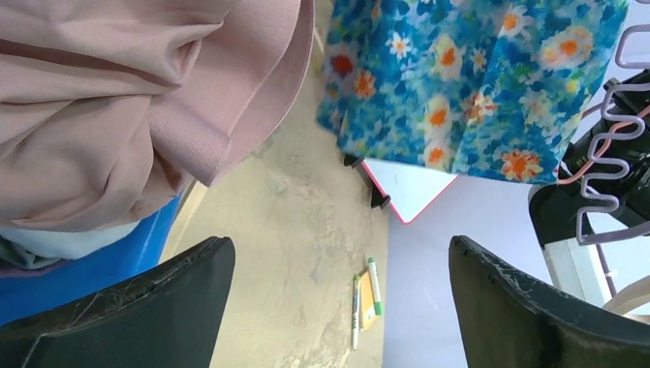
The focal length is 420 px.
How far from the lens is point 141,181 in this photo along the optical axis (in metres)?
0.147

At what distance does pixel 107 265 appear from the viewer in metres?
0.204

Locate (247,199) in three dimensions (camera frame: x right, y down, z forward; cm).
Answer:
(-8.8, 1.7, 49.1)

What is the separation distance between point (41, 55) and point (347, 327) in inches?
27.48

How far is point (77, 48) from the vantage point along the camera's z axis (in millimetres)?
112

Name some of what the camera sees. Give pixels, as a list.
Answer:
- skirt (487, 45)

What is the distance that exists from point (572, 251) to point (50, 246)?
1.566ft

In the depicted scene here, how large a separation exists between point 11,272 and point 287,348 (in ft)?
1.410

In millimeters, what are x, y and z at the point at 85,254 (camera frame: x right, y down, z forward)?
(-102, 30, 188)

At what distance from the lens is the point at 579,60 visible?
0.298 meters

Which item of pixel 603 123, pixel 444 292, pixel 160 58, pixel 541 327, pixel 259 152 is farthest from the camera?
pixel 444 292

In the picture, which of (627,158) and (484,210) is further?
(484,210)

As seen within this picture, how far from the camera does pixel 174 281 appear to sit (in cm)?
10.4

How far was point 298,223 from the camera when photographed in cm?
59.8

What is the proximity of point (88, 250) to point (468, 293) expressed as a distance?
15.7 centimetres

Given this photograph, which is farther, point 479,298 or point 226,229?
point 226,229

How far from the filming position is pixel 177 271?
0.355 ft

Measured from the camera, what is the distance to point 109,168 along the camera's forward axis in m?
0.138
